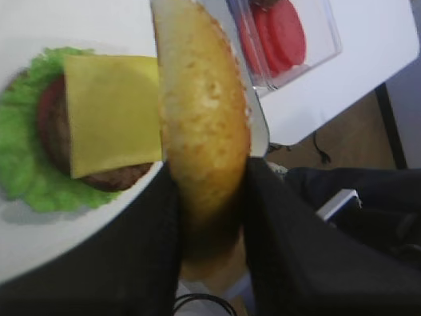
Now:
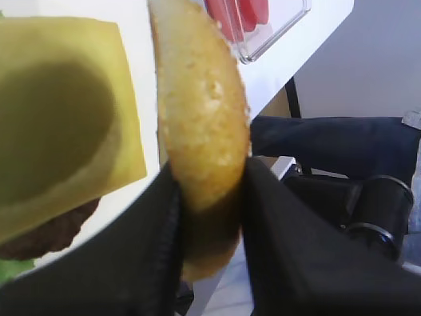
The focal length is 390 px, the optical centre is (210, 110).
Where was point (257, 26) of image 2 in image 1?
[292, 66]
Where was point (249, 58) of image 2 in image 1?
[275, 87]
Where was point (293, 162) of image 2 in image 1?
[354, 194]
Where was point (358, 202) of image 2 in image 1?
[411, 229]
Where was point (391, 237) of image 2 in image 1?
out of view
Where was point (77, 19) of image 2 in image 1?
[145, 58]
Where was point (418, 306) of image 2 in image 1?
on the gripper
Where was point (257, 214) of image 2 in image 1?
on the gripper
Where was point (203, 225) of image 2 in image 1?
moved
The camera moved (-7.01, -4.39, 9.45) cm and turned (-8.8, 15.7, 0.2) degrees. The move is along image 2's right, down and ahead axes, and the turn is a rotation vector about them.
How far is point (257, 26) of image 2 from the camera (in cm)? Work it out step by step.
Match in image 1: (292, 66)
Lens distortion: small
Corrected for the turn = (292, 66) rotated by (8.8, -15.7, -0.2) degrees = (184, 5)
Parallax in x = 184 − 257 = -73 px
Pixels from centre = 184 − 210 = -26 px
Depth = (focal length × move right − pixels from centre × move ahead) ÷ parallax = (390 × (-7.01) − (-26) × 9.45) ÷ (-73) = (-2733.9 − (-245.7)) ÷ (-73) = -2488.2 ÷ (-73) = 34.1 cm
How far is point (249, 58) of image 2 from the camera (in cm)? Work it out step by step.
Match in image 1: (275, 87)
Lens distortion: small
Corrected for the turn = (275, 87) rotated by (8.8, -15.7, -0.2) degrees = (167, 26)
Parallax in x = 167 − 249 = -82 px
Pixels from centre = 167 − 210 = -43 px
Depth = (focal length × move right − pixels from centre × move ahead) ÷ parallax = (390 × (-7.01) − (-43) × 9.45) ÷ (-82) = (-2733.9 − (-406.35)) ÷ (-82) = -2327.55 ÷ (-82) = 28.4 cm
